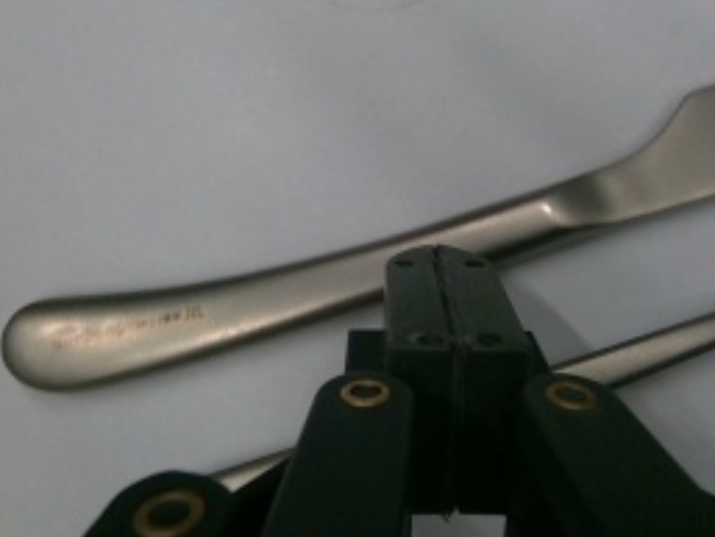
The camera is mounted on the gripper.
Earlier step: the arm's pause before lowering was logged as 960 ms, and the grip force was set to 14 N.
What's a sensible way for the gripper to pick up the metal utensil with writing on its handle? Close the jaws across the narrow part of the handle and lift it gently so it doesn't twist or slip.
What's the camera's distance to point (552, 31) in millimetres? ~122 millimetres
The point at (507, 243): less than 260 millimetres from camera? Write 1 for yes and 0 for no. 1
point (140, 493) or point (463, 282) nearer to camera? Point (140, 493)
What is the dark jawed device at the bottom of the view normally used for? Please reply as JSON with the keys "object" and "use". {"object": "gripper", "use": "grasping and holding objects so they can be picked up and moved"}
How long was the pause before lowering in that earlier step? The pause before lowering was logged as 960 ms.
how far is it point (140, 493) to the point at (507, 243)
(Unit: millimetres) ~76 millimetres
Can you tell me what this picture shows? A dark gripper with its jaws closed is over a pale surface where a brushed-metal utensil with faint writing on its handle lies, with another thin metal piece partly hidden behind the gripper.
